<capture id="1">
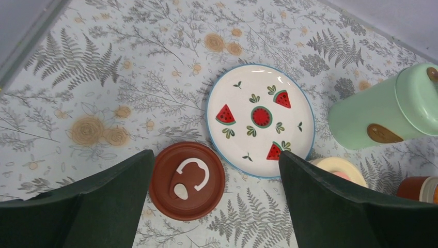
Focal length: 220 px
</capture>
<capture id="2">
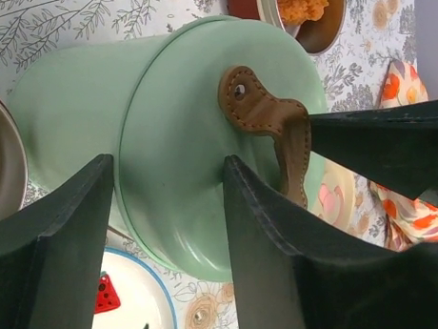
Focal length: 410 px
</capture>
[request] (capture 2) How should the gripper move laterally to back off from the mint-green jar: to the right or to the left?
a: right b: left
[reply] a
